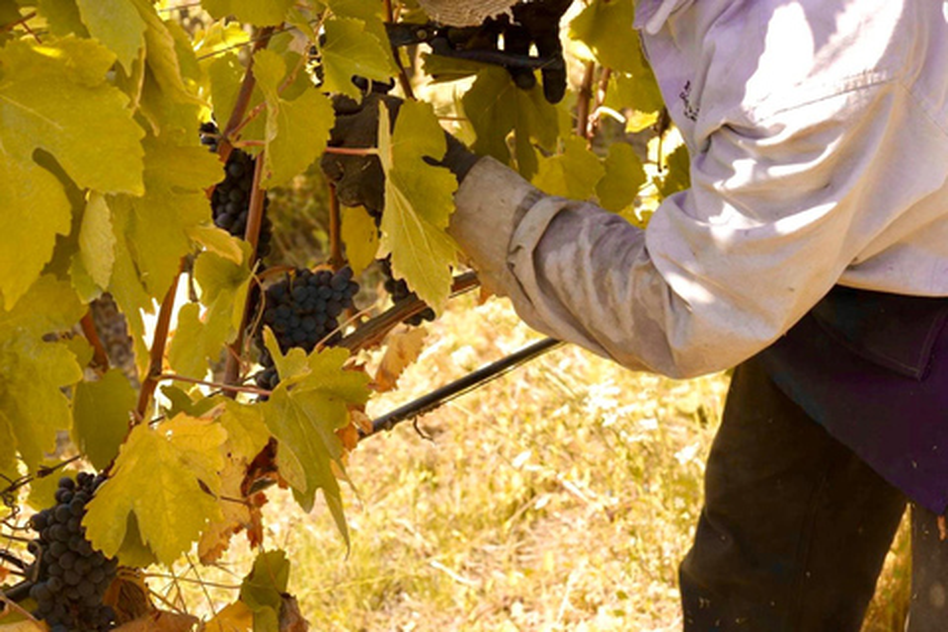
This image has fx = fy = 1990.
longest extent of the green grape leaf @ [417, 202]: 17 cm
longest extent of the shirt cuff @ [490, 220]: 12 cm
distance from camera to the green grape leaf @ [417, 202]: 172 cm
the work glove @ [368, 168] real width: 11 cm
